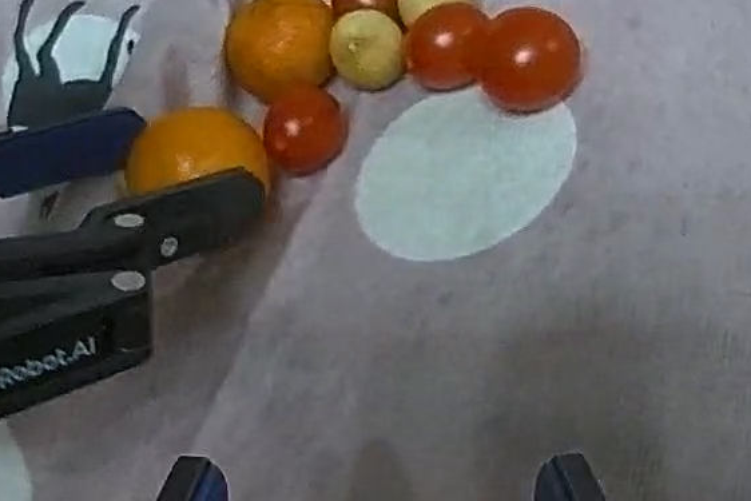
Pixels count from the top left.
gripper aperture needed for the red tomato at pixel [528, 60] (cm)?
3.2 cm
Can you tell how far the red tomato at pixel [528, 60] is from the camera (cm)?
22.9 cm
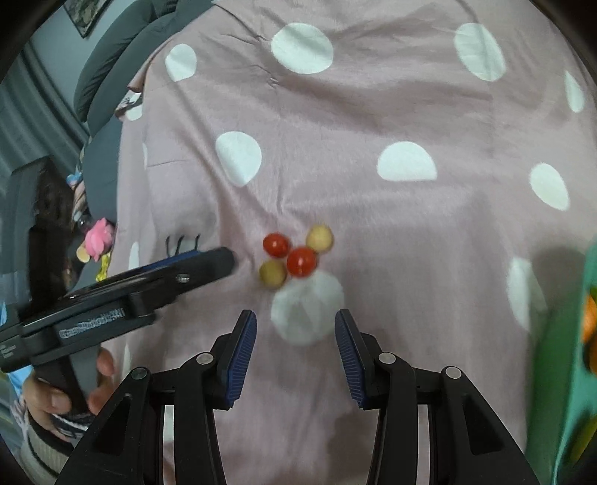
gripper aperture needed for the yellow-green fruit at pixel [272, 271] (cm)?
2.6 cm
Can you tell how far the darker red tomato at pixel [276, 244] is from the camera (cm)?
23.3 cm
